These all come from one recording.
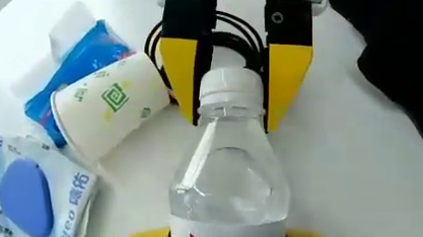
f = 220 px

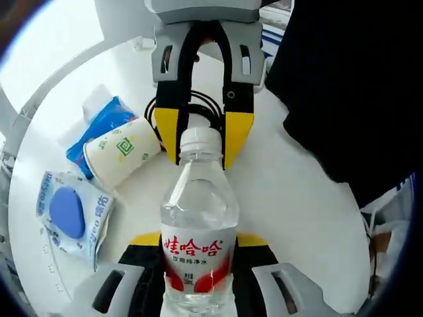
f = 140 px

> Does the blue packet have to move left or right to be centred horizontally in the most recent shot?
right
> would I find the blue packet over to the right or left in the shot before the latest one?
left
